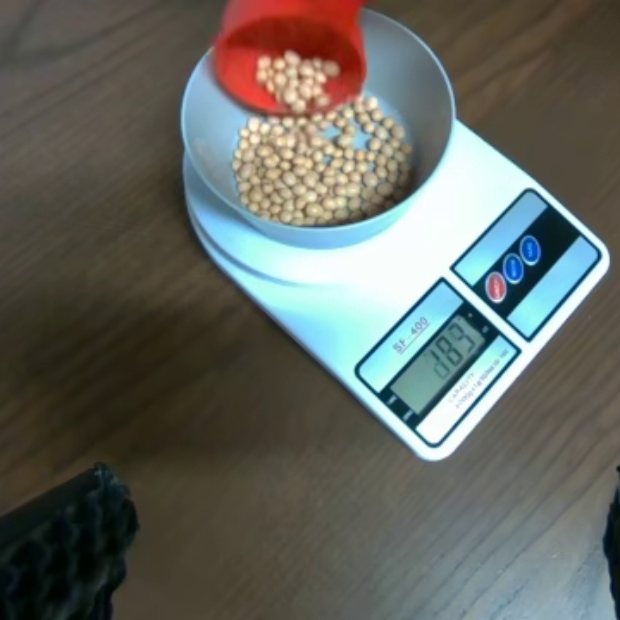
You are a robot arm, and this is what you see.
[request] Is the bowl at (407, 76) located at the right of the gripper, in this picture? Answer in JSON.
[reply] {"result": true}
